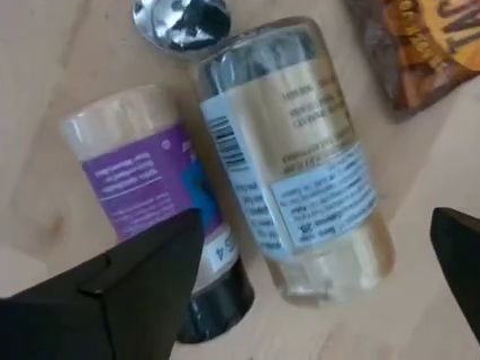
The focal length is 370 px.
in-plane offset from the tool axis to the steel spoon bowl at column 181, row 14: Left 5.5 cm, up 6.0 cm
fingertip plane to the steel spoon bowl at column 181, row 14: 7.6 cm
